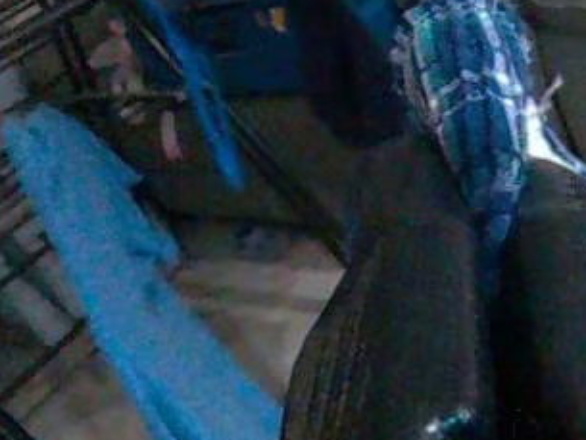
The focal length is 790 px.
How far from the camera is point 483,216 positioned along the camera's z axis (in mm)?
76

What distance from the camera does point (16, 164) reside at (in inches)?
26.56

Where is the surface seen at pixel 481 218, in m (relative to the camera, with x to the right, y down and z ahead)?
(0.019, 0.000, 0.076)

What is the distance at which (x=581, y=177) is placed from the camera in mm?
83

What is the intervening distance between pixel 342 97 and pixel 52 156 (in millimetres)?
334

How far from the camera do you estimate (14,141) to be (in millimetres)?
670

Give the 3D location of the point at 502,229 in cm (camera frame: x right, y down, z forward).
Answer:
(2.1, 0.1, 7.5)

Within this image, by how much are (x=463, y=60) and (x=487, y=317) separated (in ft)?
0.10

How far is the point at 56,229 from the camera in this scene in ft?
2.19

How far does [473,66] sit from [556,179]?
0.052ft

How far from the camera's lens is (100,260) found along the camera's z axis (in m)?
0.69

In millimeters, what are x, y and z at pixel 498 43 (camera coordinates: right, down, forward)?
(24, -20, 86)

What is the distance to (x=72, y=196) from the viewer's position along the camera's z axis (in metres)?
0.68

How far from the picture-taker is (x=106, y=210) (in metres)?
0.71

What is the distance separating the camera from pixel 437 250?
0.07 m

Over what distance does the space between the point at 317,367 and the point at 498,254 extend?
0.02m
